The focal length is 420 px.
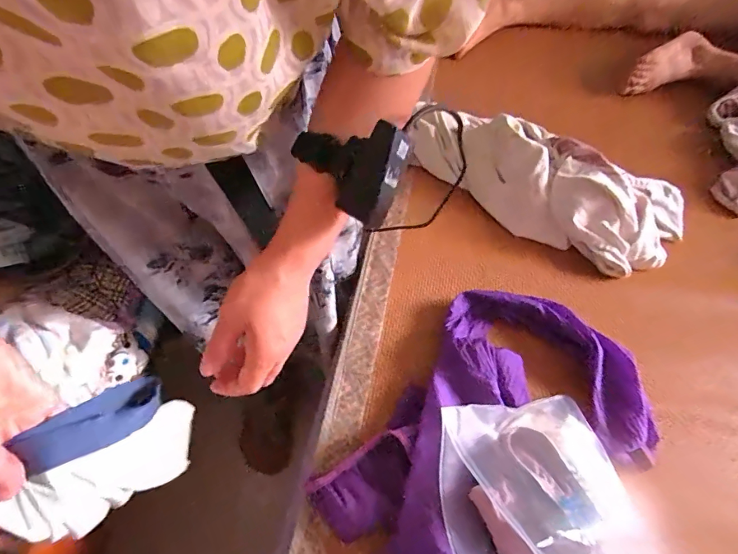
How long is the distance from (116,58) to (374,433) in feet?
1.505

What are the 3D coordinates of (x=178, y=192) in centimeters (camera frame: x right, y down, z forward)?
(-17.8, -8.0, 40.9)

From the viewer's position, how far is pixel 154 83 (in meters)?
0.207

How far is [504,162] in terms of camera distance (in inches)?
28.70

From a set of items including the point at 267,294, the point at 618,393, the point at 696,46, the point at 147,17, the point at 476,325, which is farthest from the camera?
the point at 696,46

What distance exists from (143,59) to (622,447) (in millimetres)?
603

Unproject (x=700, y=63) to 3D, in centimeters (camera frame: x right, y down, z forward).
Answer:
(72.9, -46.9, 88.5)

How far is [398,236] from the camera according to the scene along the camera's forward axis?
70.3 centimetres

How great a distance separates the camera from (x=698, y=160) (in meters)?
0.814

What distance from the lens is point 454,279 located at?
0.682m

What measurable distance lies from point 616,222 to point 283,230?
0.561m

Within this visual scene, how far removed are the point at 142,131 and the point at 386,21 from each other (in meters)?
0.157

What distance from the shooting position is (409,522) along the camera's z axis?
447mm

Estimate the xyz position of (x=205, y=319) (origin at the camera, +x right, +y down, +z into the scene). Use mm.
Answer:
(-229, 60, 609)

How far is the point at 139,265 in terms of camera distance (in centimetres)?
49.9

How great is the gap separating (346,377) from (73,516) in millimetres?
327

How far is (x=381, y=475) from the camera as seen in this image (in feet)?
1.593

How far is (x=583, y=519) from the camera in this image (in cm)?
38.4

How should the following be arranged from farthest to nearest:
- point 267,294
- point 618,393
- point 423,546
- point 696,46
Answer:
point 696,46, point 618,393, point 423,546, point 267,294

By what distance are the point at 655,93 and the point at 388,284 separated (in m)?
0.880

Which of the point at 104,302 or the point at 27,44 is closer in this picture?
the point at 27,44

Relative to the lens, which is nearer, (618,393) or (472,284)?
(618,393)

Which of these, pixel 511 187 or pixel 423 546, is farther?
pixel 511 187
